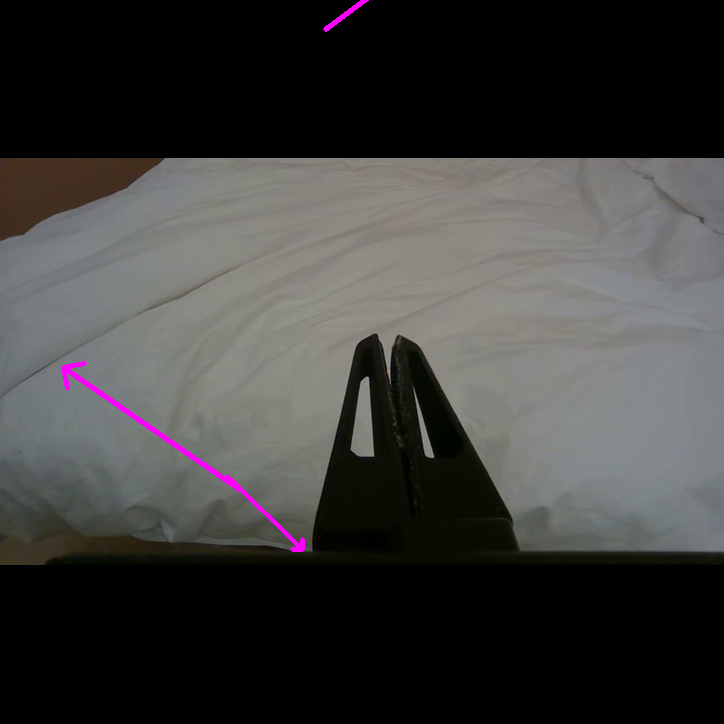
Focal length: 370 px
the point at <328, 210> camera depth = 66.5 cm.
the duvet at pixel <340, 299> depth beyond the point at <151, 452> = 9.3 cm.
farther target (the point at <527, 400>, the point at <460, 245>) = The point at <460, 245>.
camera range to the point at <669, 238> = 63.6 cm.
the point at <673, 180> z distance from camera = 81.8 cm.
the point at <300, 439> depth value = 35.6 cm.
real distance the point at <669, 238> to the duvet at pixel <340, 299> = 60.9 cm.
